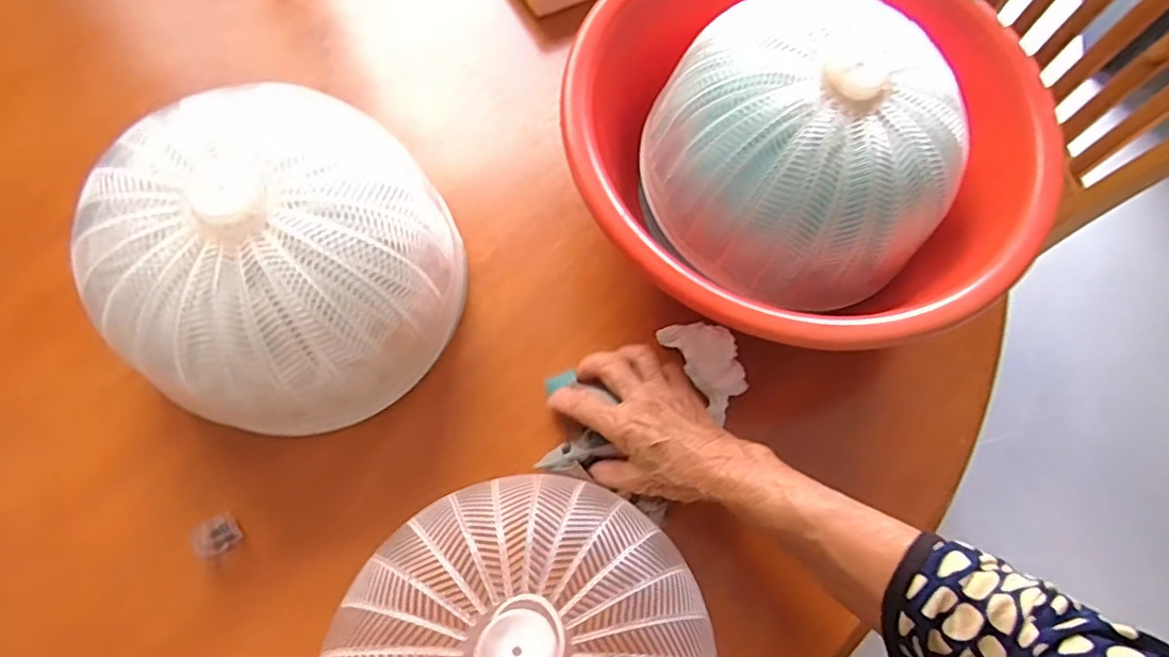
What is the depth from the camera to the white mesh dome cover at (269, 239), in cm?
45.1
